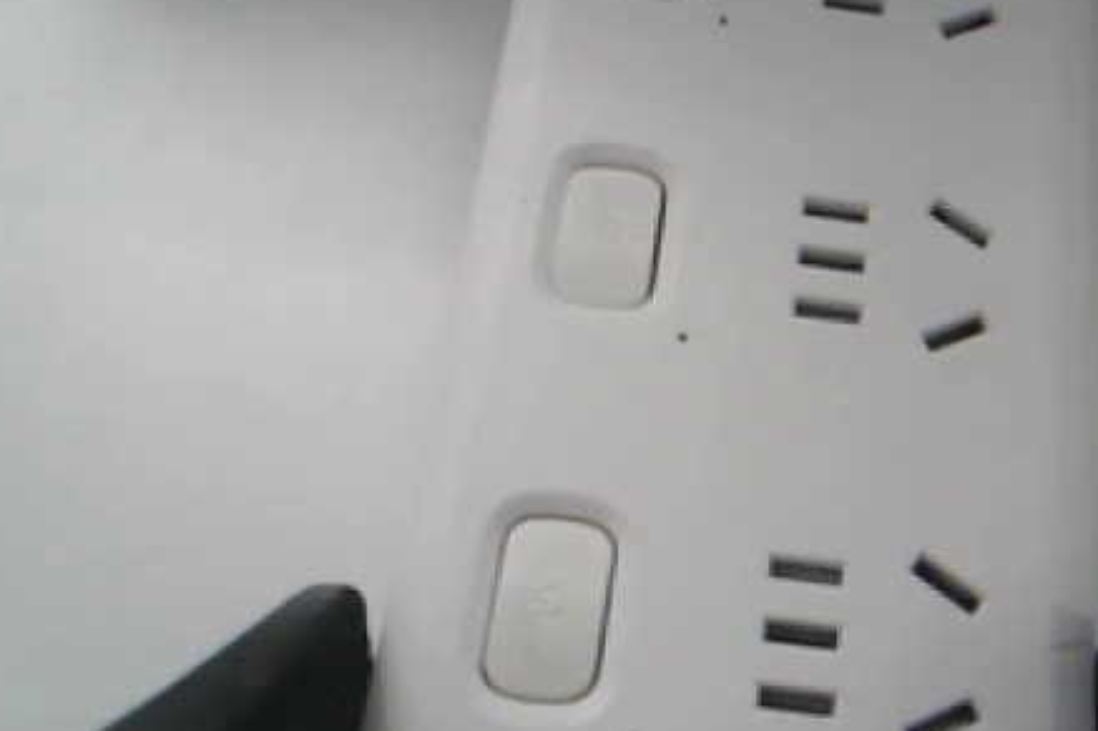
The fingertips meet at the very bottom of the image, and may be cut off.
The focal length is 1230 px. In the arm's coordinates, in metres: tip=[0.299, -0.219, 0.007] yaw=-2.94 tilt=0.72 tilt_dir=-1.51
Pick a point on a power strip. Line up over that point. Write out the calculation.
Power strip: pixel (732, 727)
Where the gripper would land: (741, 718)
Gap right in the picture ≈ -0.002 m
Gap up in the picture ≈ -0.002 m
Picture right, in the arm's axes = (cos(yaw), sin(yaw)) = (cos(-2.94), sin(-2.94)) = (-0.980, -0.200)
Picture up, in the arm's axes = (-sin(yaw), cos(yaw)) = (0.200, -0.980)
Move = gap right × picture right + gap up × picture up = -0.002 × (-0.980, -0.200) + (-0.002) × (0.200, -0.980) = (0.002, 0.002) m
New position = tip + move = (0.299, -0.219) + (0.002, 0.002) = (0.301, -0.217) m
Distance to move = √(0.002² + 0.002²) = 0.003 m
Lined up already (within 0.02 m)? 0.003 < 0.02, so yes
